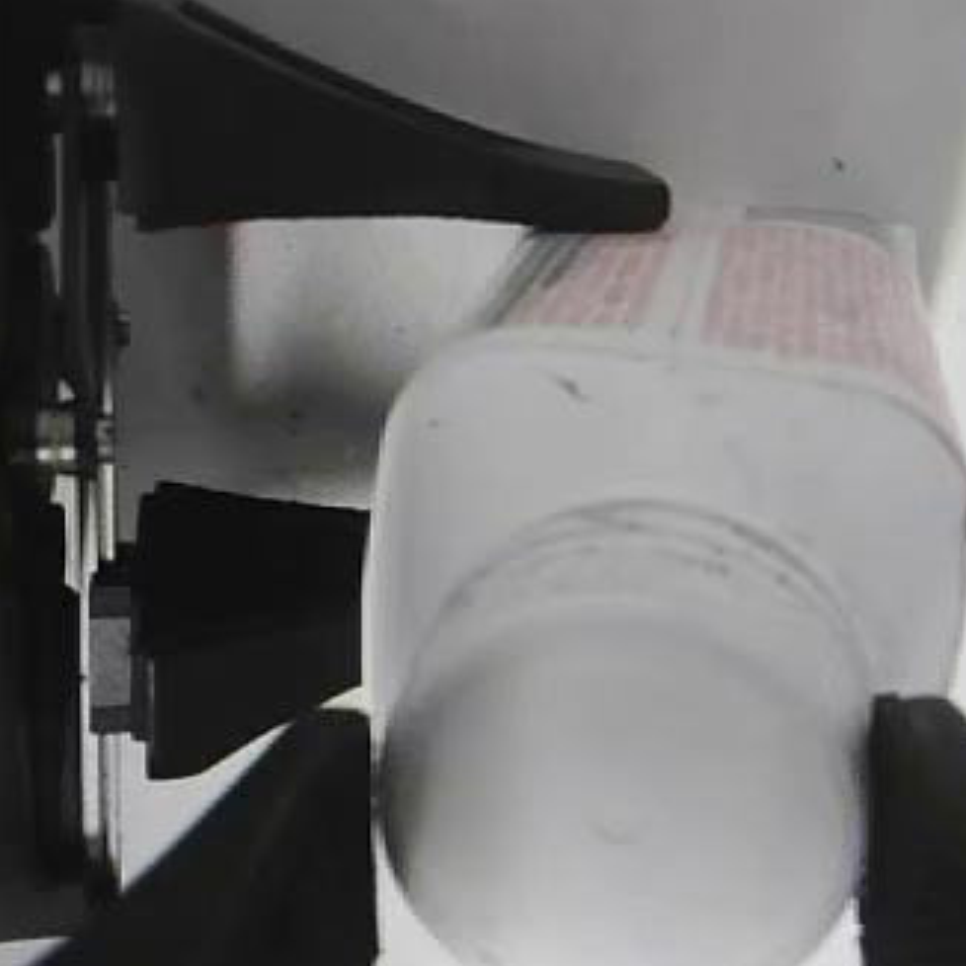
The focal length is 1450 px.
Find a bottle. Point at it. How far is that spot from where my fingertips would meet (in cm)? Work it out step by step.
Where the fingertips would meet: at (621, 811), depth ≈ 12.1 cm
Bottle: at (671, 531), depth ≈ 11.7 cm
Forward = object depth − fingertip depth = 11.7 − 12.1 = -0.4 cm
Right of the fingertips ≈ 0.4 cm
Down from the fingertips ≈ -2.3 cm
Straight-line distance = √(forward² + right² + down²) = √((-0.4)² + 0.4² + (-2.3)²) = 2.4 cm
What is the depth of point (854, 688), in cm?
11.4
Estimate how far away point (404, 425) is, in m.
0.134
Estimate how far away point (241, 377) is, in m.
0.239
